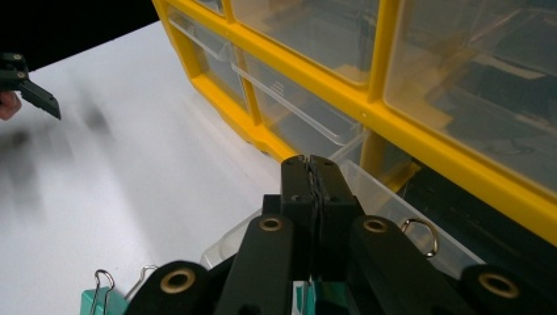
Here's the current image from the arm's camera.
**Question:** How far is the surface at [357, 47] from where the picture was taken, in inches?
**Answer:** 4.7

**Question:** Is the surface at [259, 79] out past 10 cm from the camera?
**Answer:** Yes.

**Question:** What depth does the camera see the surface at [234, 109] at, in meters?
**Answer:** 0.288

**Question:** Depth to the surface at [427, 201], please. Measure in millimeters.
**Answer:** 208

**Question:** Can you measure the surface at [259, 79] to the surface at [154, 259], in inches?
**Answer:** 6.3

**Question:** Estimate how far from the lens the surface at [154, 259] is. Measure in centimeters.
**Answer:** 22.2

